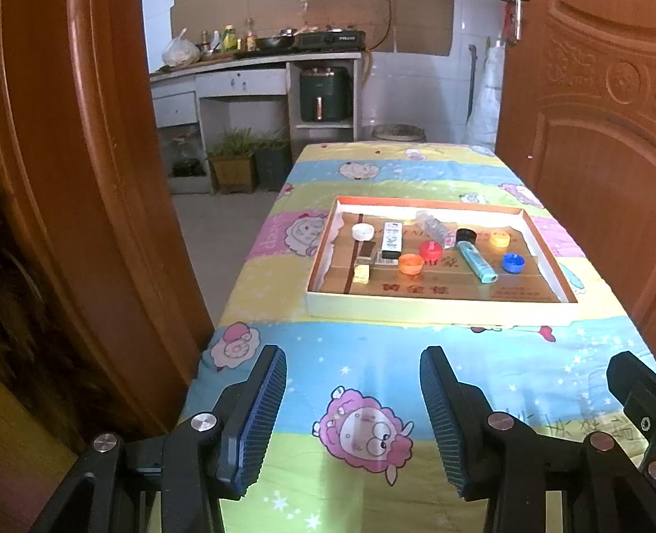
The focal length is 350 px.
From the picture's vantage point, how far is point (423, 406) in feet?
0.90

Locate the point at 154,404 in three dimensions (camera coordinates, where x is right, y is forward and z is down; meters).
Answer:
(-0.157, 0.267, 0.122)

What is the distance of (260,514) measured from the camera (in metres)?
0.20

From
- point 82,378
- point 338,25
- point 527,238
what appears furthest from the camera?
point 338,25

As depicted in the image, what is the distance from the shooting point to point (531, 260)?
423 mm

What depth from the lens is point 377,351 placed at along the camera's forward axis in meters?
0.33

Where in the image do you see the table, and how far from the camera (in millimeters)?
(305, 527), 197 millimeters

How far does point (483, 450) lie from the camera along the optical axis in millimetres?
68

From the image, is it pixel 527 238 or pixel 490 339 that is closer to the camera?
pixel 490 339

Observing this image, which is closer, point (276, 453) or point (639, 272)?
point (276, 453)

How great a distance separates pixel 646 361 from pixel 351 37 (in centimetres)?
159.7

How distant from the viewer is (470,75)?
1772 millimetres

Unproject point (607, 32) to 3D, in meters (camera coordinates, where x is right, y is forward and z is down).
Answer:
(0.553, 0.412, -0.482)

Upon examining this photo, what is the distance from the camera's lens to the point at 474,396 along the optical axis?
86mm

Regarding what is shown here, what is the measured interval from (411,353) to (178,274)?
0.23 meters

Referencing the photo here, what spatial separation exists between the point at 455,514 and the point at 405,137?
5.750 feet

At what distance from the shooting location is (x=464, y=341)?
0.33 meters

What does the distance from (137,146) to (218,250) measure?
1.34 meters
